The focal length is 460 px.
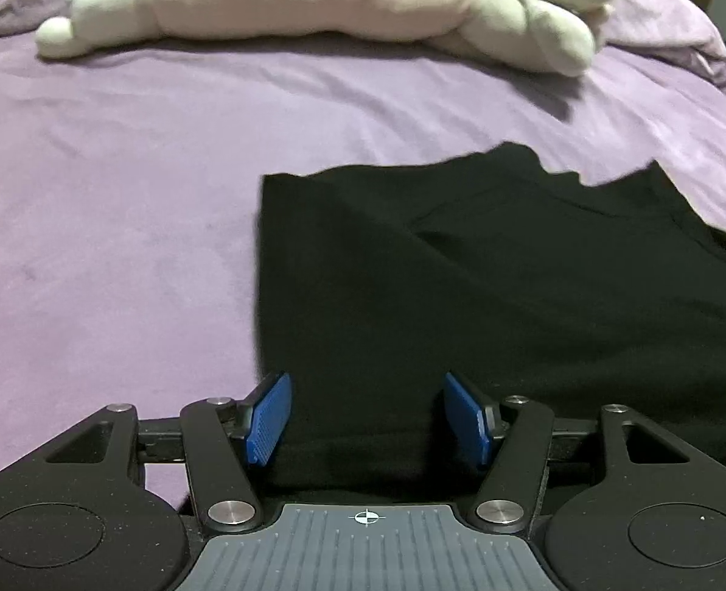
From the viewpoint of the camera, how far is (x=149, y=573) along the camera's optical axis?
0.155 feet

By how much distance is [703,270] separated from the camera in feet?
0.843

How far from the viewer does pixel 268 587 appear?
0.049m

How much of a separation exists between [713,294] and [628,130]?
0.243m

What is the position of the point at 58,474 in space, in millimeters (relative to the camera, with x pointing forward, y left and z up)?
(63, 54, -33)

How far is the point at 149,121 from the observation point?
1.035 ft

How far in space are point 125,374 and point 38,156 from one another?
0.224 m

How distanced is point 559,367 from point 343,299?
9.8 cm

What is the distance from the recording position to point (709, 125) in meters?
0.476

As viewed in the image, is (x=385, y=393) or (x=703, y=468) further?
(x=385, y=393)

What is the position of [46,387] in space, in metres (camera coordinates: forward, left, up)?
(0.169, 0.144, -0.044)

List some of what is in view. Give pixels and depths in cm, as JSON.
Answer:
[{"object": "purple bedspread", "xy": [59, 233], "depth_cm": 23.0}, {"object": "black garment", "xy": [515, 293], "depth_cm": 20.0}]

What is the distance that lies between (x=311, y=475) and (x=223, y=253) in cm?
13.6

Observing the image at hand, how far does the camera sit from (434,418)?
15.8 cm

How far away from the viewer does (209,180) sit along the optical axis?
0.275 metres

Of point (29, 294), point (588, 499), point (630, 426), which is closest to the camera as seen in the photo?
point (588, 499)

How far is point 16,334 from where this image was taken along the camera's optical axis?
7.18 inches

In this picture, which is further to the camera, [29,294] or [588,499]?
[29,294]
